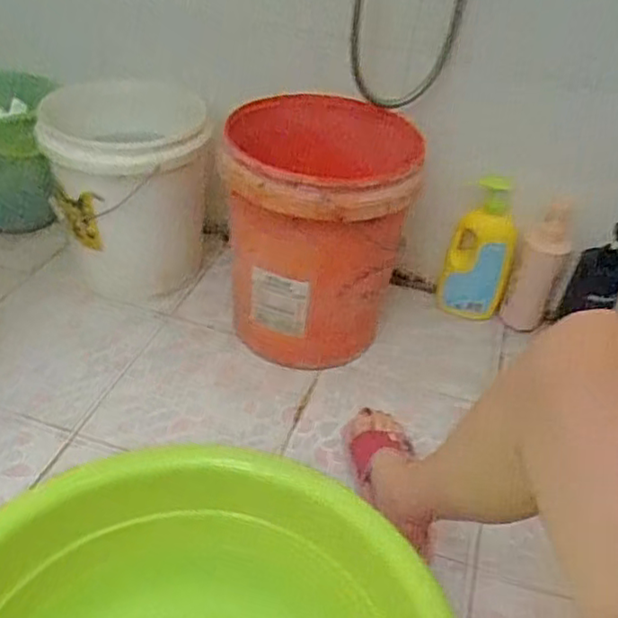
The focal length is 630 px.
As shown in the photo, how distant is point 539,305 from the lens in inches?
49.81

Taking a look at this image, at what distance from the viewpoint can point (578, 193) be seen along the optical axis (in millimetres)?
1117

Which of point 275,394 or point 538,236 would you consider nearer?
point 275,394

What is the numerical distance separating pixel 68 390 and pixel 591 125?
919 millimetres

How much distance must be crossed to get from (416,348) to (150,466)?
626 mm

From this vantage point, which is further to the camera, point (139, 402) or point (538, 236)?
point (538, 236)

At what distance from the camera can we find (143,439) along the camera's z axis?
954mm

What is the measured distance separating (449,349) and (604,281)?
0.302 m

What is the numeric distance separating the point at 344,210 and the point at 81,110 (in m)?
0.773

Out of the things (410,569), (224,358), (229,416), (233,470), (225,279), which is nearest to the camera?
(410,569)

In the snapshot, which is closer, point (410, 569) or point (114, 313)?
point (410, 569)

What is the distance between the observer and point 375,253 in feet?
3.119

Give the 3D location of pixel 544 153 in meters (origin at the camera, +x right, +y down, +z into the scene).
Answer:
(0.389, -0.257, 1.041)

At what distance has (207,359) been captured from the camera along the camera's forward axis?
1.107 m

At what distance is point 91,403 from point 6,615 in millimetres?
362

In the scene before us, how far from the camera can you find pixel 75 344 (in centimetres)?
110.5

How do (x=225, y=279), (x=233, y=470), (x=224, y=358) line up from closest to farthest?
(x=233, y=470) → (x=224, y=358) → (x=225, y=279)

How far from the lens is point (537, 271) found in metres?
1.205

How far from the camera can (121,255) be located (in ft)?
3.843

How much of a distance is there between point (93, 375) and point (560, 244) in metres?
0.867

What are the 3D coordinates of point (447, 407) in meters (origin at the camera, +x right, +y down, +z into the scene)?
(0.229, 0.162, 1.043)

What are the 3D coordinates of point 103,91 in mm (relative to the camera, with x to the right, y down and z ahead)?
(-410, -435, 1262)

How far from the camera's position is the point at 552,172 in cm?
106.6
